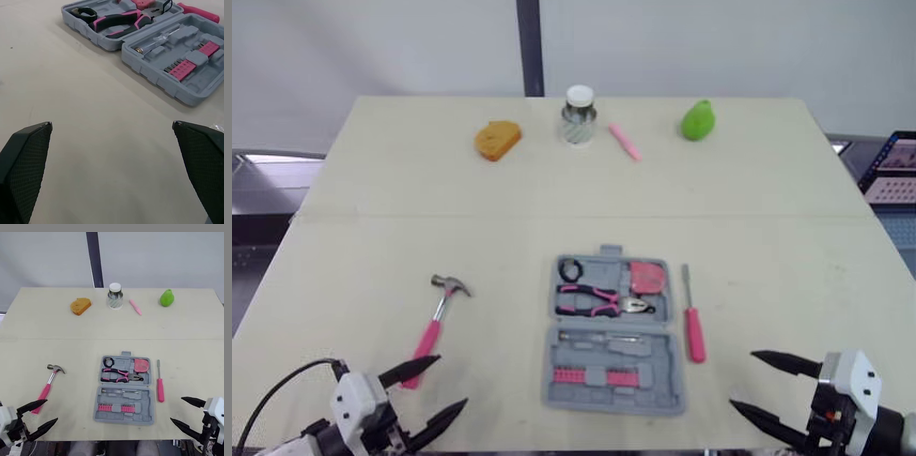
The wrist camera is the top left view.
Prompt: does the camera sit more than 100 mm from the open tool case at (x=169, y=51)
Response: yes

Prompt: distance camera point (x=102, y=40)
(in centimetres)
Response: 23.5 cm

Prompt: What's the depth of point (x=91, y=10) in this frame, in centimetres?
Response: 27.7 cm

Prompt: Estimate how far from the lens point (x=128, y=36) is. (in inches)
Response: 9.3 in

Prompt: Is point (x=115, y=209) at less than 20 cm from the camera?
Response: yes

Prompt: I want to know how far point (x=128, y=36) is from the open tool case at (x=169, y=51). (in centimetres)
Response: 6.0 cm

